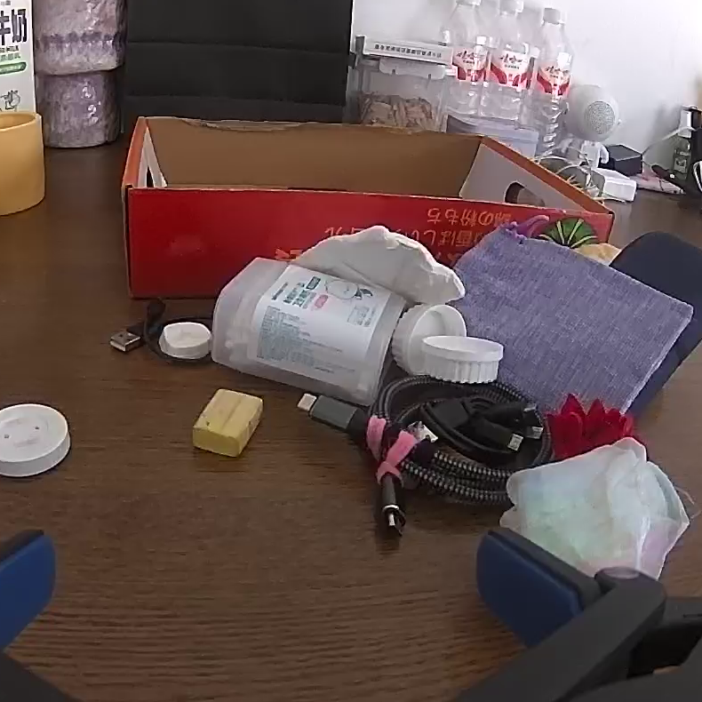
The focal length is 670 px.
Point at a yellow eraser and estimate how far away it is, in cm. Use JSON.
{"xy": [227, 423], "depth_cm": 28.1}
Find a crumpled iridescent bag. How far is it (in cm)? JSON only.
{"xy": [596, 503], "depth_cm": 18.8}
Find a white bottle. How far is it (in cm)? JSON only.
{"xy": [307, 330], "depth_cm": 30.2}
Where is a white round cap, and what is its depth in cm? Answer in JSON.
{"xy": [23, 439], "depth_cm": 26.6}
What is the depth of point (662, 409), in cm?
33.3
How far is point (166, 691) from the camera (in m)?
0.184
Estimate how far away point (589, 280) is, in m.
0.318
